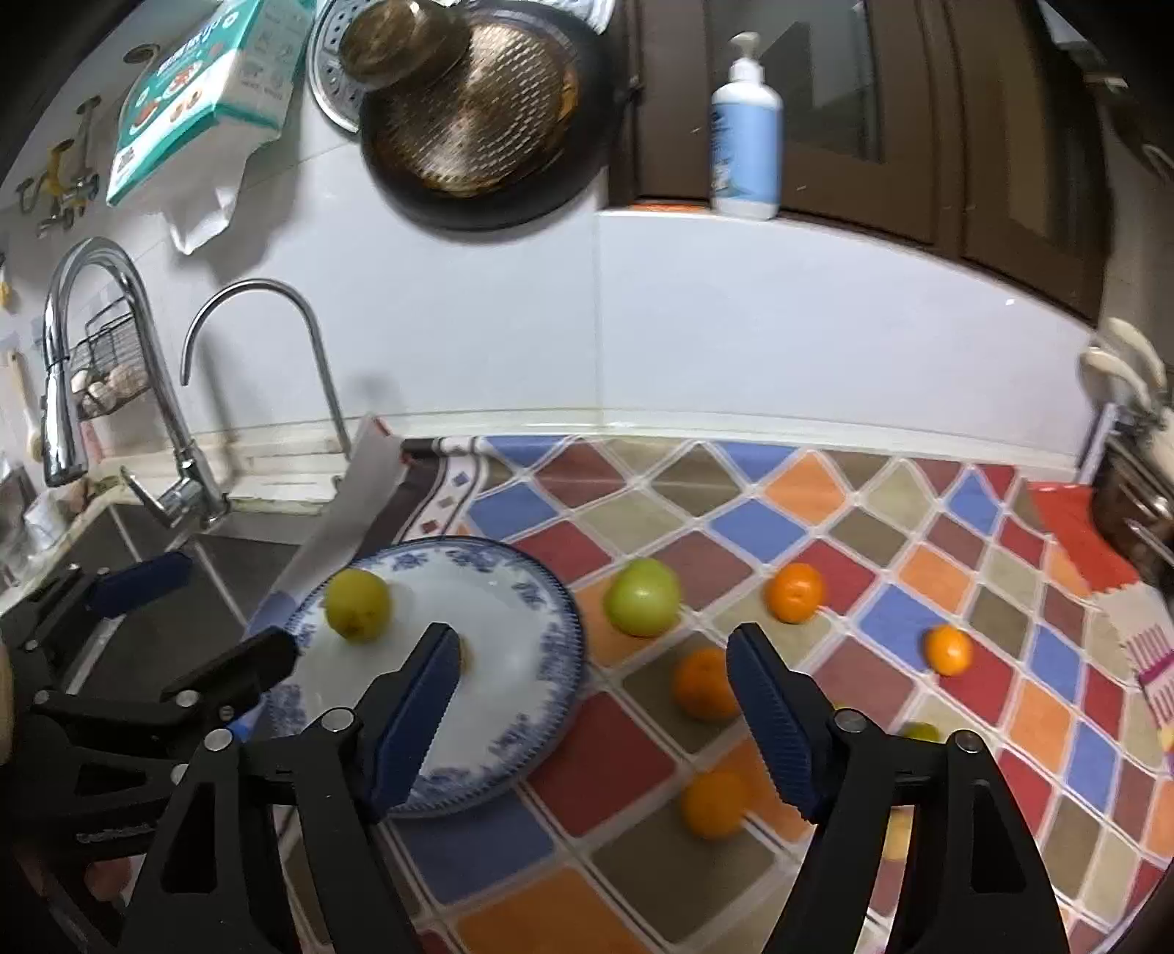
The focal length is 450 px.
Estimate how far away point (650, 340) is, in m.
0.382
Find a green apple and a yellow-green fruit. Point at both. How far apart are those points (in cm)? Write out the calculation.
Green apple: pixel (643, 596), depth ≈ 26.3 cm
Yellow-green fruit: pixel (358, 606), depth ≈ 25.5 cm
Offset across the image ≈ 17.8 cm
Depth offset = 26.3 - 25.5 = 0.8 cm
Total distance = √(offset across the image² + depth offset²) = √(17.8² + 0.8²) = 17.8 cm
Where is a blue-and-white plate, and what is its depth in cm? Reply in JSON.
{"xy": [544, 610], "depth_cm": 29.1}
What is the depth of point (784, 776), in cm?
7.0
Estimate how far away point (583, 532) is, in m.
0.373
